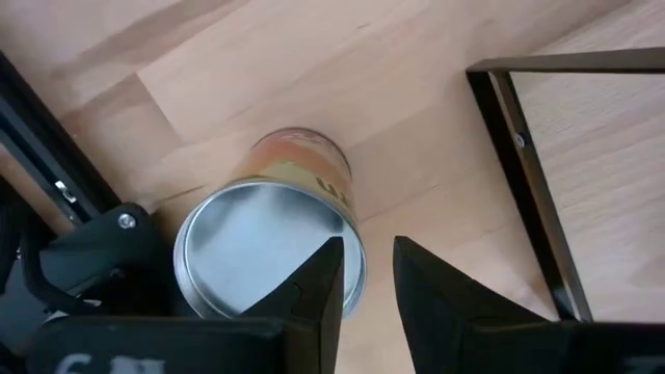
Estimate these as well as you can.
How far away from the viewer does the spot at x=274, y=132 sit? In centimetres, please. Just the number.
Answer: 19.7
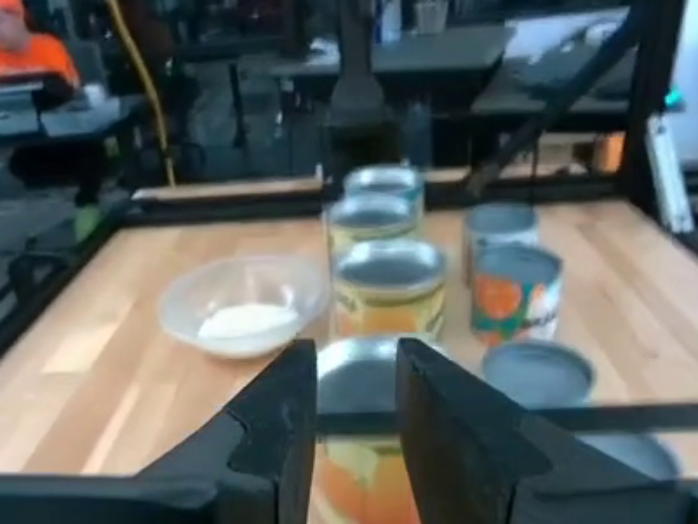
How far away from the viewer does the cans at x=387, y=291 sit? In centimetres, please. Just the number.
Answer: 31.4
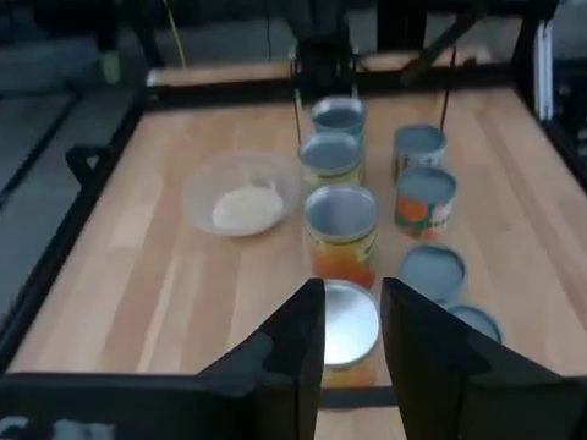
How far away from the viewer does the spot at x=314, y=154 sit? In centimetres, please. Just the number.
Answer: 41.3
